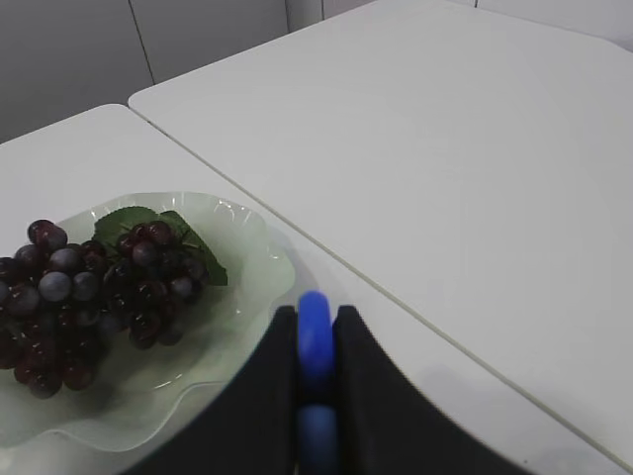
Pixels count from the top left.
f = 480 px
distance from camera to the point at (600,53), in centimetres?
68.4 cm.
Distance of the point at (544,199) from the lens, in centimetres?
45.8 cm, roughly.
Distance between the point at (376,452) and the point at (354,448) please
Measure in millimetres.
approx 11 mm
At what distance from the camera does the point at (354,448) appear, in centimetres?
Looks like 7.3 cm.
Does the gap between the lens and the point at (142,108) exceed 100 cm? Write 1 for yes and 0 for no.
0
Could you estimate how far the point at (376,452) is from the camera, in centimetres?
About 6.4 cm.
